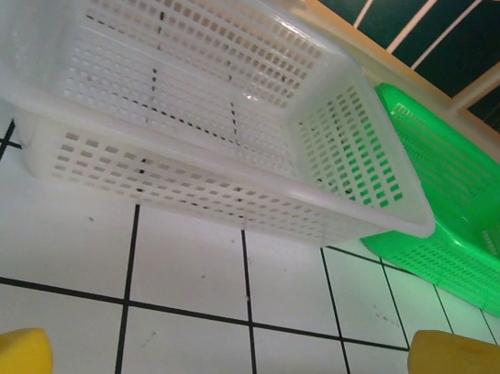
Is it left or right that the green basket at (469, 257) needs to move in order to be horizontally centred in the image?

left

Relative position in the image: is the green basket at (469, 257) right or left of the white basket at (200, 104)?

right

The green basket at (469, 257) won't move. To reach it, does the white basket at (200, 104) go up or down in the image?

down

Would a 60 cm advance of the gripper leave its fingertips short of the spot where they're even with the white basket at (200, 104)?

nope

